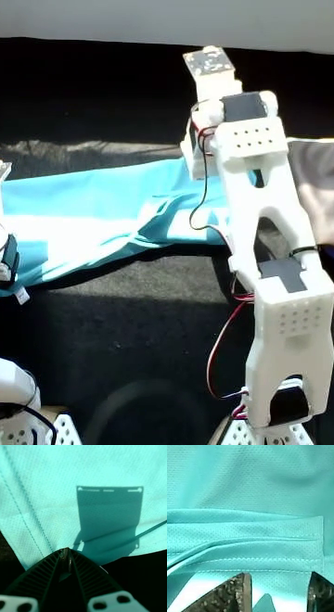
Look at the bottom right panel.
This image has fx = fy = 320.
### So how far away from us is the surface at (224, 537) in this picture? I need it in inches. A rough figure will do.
Close to 6in.

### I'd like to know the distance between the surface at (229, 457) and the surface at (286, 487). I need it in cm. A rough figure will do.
Close to 3cm.

